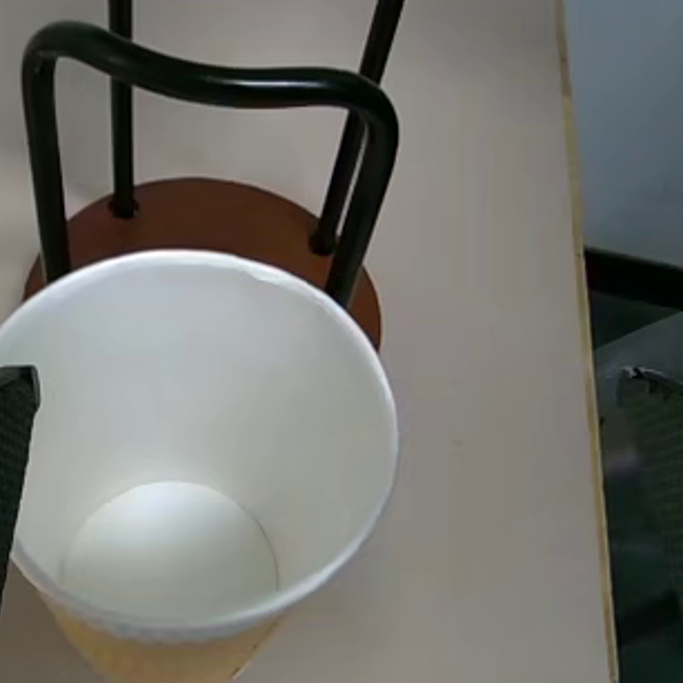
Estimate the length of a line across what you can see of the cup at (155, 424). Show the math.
True span ≈ 7.4 cm
Endpoints: (31, 300), (319, 588)
Apparent span = √((319 − 31)² + (588 − 300)²) = 407 px
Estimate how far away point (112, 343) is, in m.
0.184
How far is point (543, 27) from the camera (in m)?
0.366
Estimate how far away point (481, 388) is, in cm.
26.9
